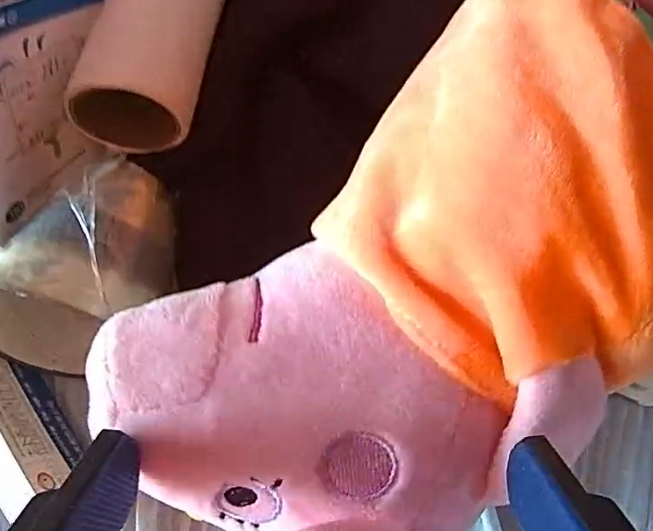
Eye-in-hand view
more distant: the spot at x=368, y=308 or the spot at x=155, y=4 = the spot at x=155, y=4
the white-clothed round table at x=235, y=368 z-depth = can't see any white-clothed round table
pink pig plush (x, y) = x=320, y=454
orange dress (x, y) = x=540, y=173
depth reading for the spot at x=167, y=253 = 0.17 meters
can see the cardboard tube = Y
